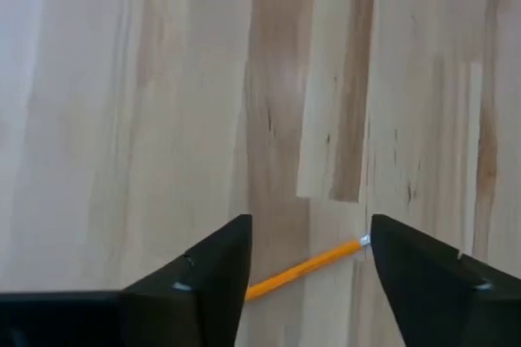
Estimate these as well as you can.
the orange pencil L-R distance from jaws: Right by 1.2in.
the orange pencil approach depth from fingertips: 3.5in.
Wrist image vertical direction from the gripper's centerline for the orange pencil: Down.
